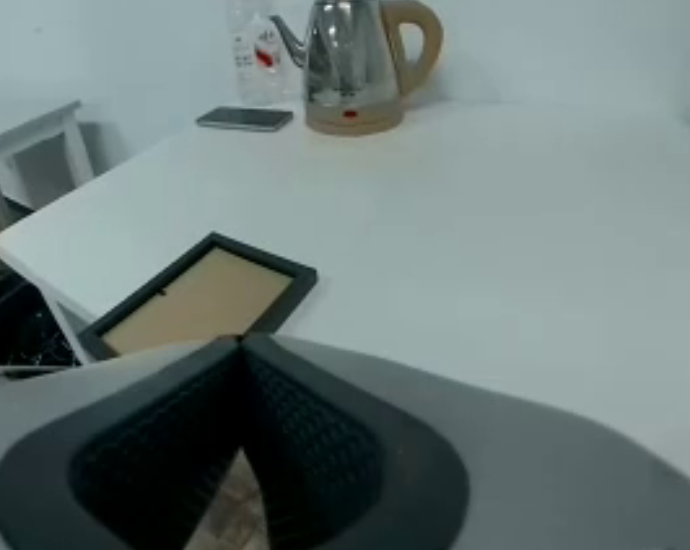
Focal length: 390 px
[request] Could you estimate how far the surface at <130, 118> is from the camera? In cm, please.
[reply] 88.4
[request] Let me know the depth of the surface at <597, 291>. In cm, please.
[reply] 29.9
[request] is the camera less than 200 cm away from the surface at <102, 133>
True or false?
[reply] True
[request] The surface at <597, 291> and the surface at <211, 224>: distance? In cm, please.
[reply] 35.2
[request] What is the Euclidean distance between the surface at <102, 133> and the surface at <481, 380>? In cm, please.
[reply] 116.3
[request] Estimate the distance that separates the surface at <470, 84> and the surface at <130, 118>. In cm, please.
[reply] 84.7
